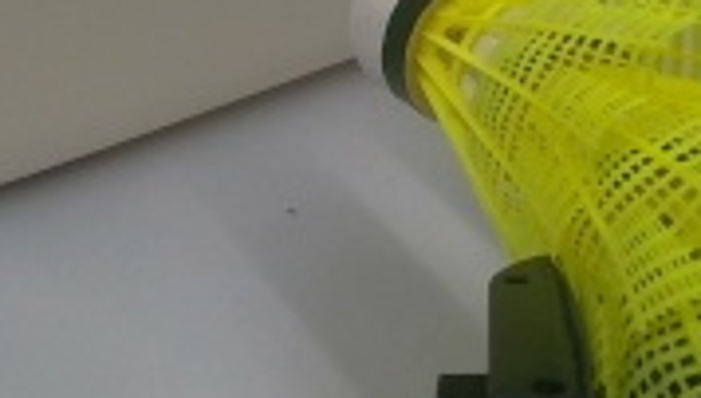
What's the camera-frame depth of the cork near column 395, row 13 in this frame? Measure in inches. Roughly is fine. It's roughly 6 inches from the lens.
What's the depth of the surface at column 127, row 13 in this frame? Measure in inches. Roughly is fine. The surface at column 127, row 13 sits about 8 inches away.
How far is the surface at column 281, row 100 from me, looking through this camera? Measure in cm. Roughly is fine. Its depth is about 23 centimetres.
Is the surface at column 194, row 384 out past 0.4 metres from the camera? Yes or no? No
